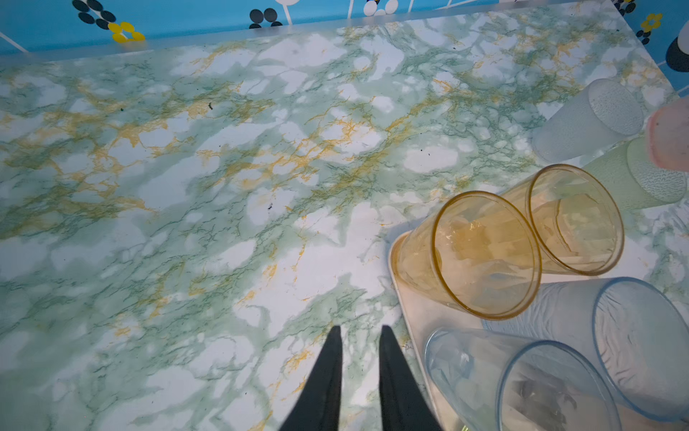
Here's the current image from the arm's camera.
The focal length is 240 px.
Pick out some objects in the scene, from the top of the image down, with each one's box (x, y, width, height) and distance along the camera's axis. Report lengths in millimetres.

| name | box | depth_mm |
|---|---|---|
| frosted white cup | [532, 79, 111, 84] | 288 |
| white tray | [388, 232, 94, 199] | 285 |

